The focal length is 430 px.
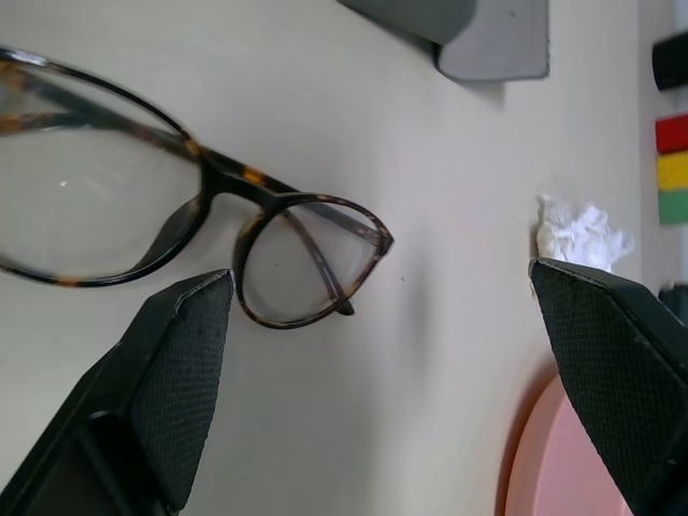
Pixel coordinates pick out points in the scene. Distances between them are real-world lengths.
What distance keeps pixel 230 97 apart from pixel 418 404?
0.14 metres

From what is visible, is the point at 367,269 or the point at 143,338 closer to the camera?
the point at 143,338

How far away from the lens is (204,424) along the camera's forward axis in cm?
7.8

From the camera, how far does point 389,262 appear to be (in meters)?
0.18

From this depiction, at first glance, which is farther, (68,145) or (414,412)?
(414,412)

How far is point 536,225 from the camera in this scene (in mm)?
264

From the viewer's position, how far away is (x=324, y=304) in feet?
0.50

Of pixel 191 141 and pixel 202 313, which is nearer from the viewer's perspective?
pixel 202 313

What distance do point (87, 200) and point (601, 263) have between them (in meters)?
0.29

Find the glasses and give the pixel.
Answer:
(192, 215)

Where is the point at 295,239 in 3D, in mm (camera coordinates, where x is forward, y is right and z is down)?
(145, -15, -6)

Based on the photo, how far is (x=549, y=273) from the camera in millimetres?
93

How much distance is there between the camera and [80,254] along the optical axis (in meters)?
0.10

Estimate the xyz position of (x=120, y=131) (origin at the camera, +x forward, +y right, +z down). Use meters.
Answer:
(0.110, -0.057, -0.033)

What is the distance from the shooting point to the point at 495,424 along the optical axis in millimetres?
218

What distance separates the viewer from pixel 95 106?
0.11 metres

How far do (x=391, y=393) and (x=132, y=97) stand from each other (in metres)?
0.14

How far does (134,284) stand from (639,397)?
0.360 feet
